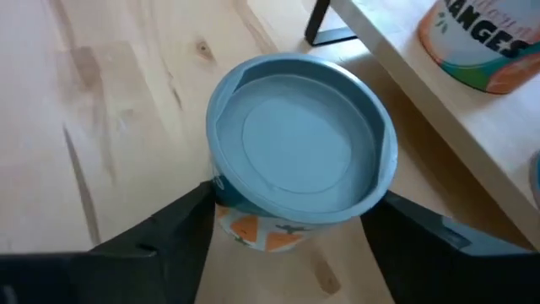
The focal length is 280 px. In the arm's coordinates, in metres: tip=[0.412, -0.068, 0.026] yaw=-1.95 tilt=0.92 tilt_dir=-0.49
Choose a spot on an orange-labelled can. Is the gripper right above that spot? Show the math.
Orange-labelled can: pixel (299, 160)
Spot straight below the gripper: (294, 199)
Gap right in the image ~ -0.004 m
Gap up in the image ~ 0.002 m
Image right, in the arm's axes = (cos(yaw), sin(yaw)) = (cos(-1.95), sin(-1.95)) = (-0.370, -0.929)
Image up, in the arm's axes = (-sin(yaw), cos(yaw)) = (0.929, -0.370)
Move = gap right * image right + gap up * image up = -0.004 * (-0.370, -0.929) + 0.002 * (0.929, -0.370) = (0.003, 0.003) m
New position = tip + move = (0.412, -0.068) + (0.003, 0.003) = (0.415, -0.065) m
Length of the move = sqrt(0.003**2 + 0.003**2) = 0.004 m
Lined up (within 0.02 m)? 0.004 < 0.02, so yes
